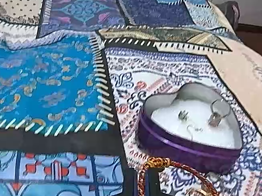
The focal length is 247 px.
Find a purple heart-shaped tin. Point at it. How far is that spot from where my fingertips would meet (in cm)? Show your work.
Where the fingertips would meet: pixel (142, 178), depth ≈ 13.1 cm
Purple heart-shaped tin: pixel (184, 146), depth ≈ 20.4 cm
Forward = object depth − fingertip depth = 20.4 − 13.1 = 7.3 cm
Right of the fingertips ≈ 3.5 cm
Down from the fingertips ≈ -0.7 cm
Total distance = √(forward² + right² + down²) = √(7.3² + 3.5² + (-0.7)²) = 8.1 cm
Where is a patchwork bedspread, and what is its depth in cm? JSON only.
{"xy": [30, 95], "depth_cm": 25.9}
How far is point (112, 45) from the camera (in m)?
0.34
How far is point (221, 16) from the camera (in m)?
0.76
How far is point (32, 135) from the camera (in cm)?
21.8
